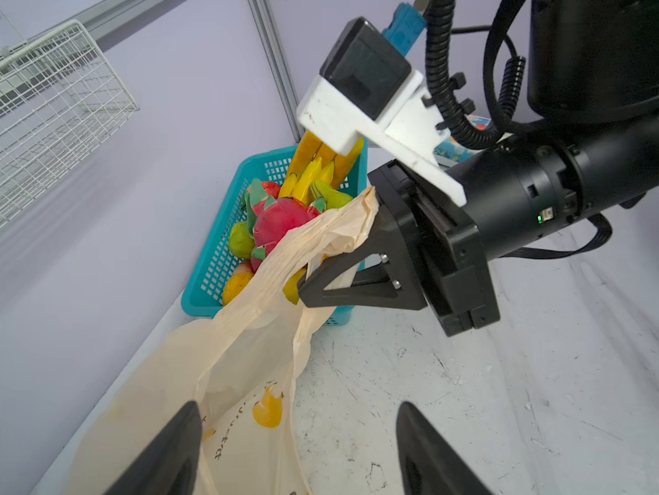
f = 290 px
Operator: If the teal basket @ [216, 266] were pushed a little toward the left edge of the frame, would it get farther from the centre?
Robot: Yes.
Operator: If the centre marker had to be moved to sit on the teal basket @ [216, 266], should the marker go right or left?
Robot: Left.
